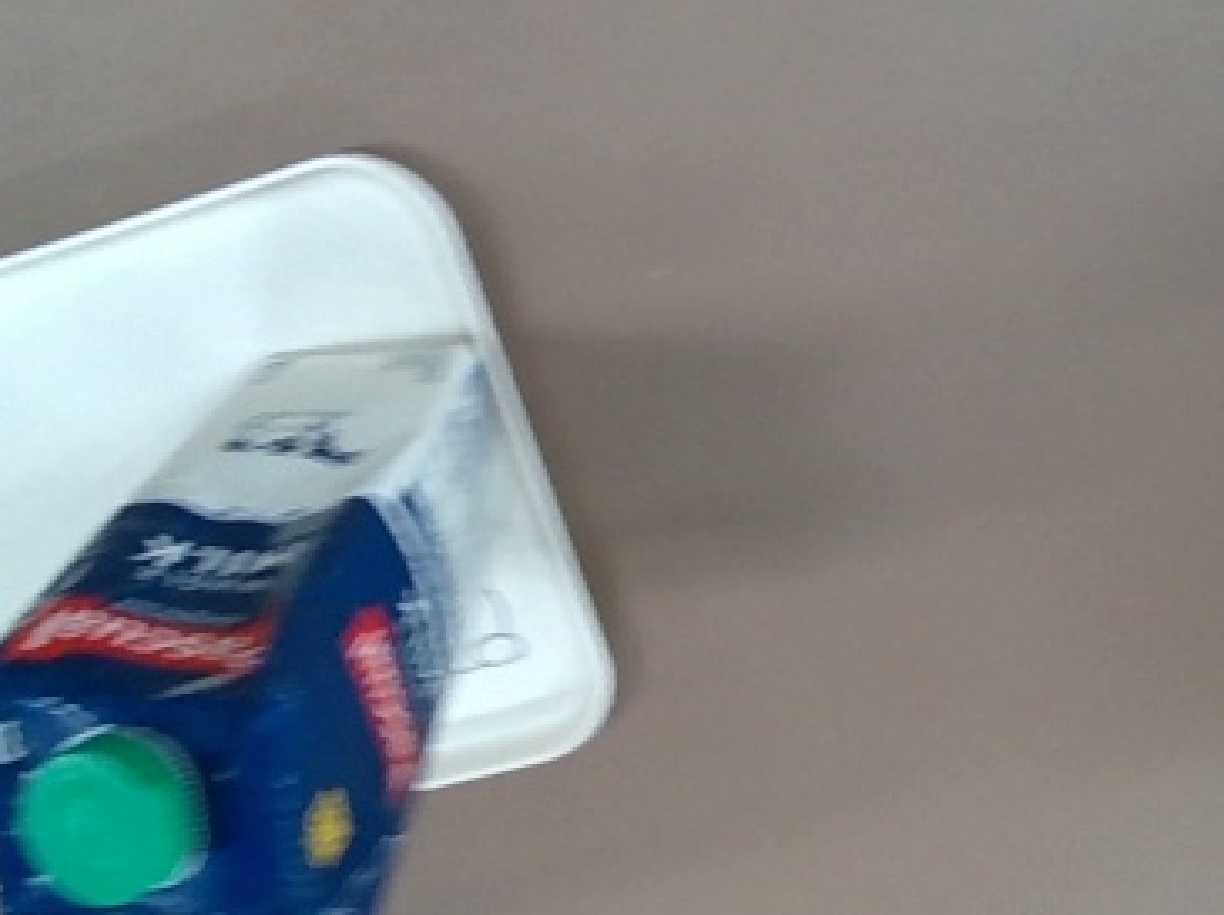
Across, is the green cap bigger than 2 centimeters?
yes
